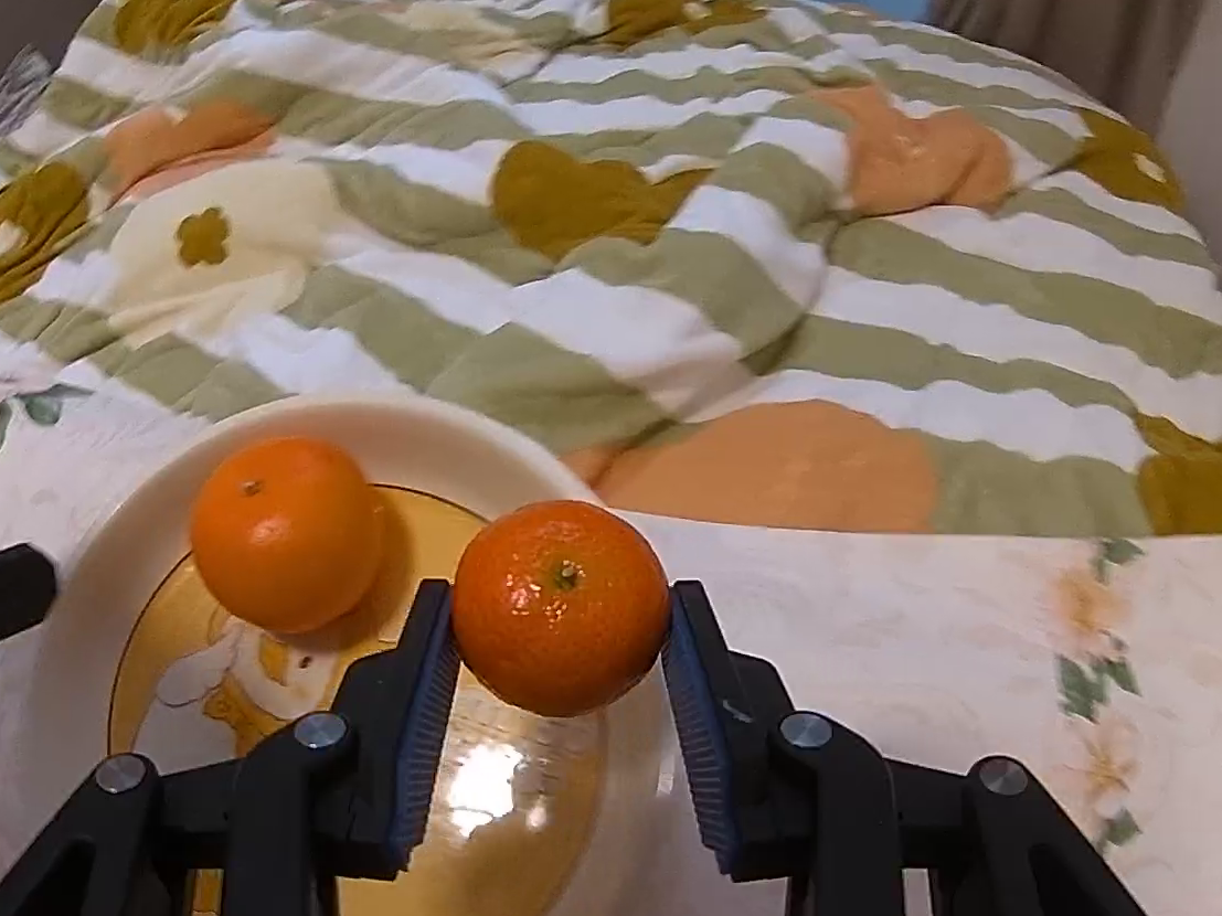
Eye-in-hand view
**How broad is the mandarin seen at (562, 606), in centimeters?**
About 3.6 centimeters.

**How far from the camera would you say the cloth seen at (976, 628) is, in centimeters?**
18.1 centimeters, roughly.

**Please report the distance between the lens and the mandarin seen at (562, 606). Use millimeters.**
Roughly 103 millimeters.

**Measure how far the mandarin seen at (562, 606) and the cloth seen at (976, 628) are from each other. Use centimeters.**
15.9 centimeters or so.

